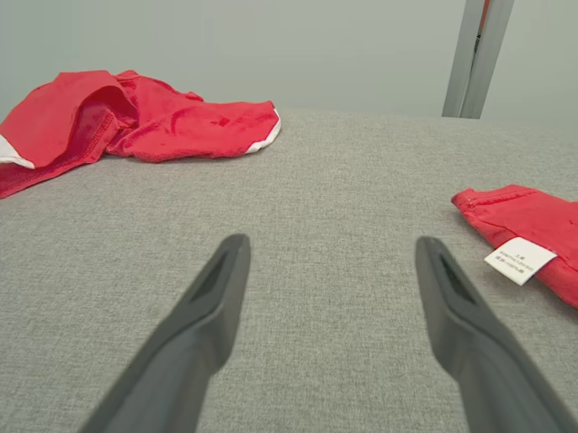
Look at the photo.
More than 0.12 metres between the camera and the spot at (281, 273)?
yep

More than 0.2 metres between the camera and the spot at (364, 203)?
yep

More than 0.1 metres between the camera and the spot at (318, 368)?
yep

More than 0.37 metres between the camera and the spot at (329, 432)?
nope

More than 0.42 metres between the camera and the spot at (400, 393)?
nope

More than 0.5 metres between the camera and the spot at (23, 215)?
nope

